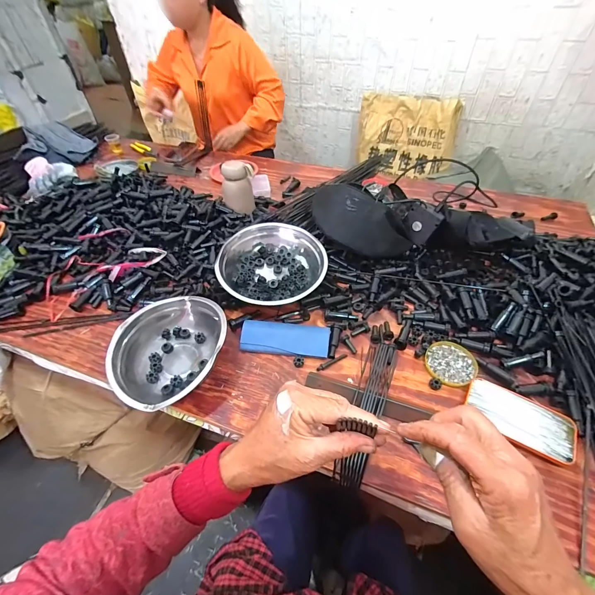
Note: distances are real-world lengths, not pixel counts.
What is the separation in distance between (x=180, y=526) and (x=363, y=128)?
175.0cm

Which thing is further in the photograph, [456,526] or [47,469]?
[47,469]

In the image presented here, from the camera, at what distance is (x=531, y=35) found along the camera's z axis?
126.4 centimetres

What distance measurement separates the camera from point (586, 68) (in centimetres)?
126.9

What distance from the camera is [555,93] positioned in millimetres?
1353

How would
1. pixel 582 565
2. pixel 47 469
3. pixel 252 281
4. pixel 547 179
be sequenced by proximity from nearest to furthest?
pixel 582 565 < pixel 252 281 < pixel 47 469 < pixel 547 179

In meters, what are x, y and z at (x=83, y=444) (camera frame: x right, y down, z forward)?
(-0.630, 0.432, 0.913)

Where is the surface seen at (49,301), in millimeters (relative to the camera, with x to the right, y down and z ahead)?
(-537, 9, 672)

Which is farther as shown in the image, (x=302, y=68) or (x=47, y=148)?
(x=302, y=68)

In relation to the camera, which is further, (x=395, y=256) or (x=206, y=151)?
(x=206, y=151)

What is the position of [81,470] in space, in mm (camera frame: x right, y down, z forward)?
(-764, 611, 1097)

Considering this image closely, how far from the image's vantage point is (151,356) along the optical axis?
0.56 m

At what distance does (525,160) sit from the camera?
1586 millimetres

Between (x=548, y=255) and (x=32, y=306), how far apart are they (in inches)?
44.99

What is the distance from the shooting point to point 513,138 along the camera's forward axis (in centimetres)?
152.3

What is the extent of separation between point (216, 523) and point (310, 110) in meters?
1.98

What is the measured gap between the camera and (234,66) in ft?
4.01

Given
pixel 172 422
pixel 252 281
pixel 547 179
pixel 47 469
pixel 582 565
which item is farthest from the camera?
pixel 547 179

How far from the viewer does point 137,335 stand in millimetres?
549

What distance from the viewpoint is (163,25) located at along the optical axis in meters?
1.76

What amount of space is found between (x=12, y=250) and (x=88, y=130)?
0.86 m

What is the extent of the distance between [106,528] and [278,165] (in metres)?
1.11

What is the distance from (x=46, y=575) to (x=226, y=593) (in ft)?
1.05
